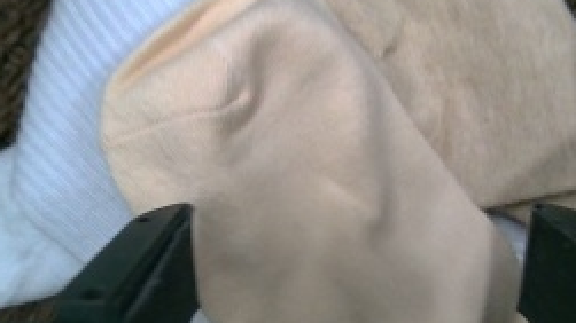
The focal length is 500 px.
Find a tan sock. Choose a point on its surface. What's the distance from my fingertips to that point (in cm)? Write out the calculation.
Where the fingertips would meet: pixel (352, 237), depth ≈ 11.4 cm
Tan sock: pixel (359, 269), depth ≈ 12.2 cm
Ahead = object depth − fingertip depth = 12.2 − 11.4 = 0.8 cm
Right of the fingertips ≈ 0.2 cm
Down from the fingertips ≈ 0.8 cm
Straight-line distance = √(ahead² + right² + down²) = √(0.8² + 0.2² + 0.8²) = 1.1 cm
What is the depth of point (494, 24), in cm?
14.0
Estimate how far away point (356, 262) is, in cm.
12.2
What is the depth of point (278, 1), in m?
0.115
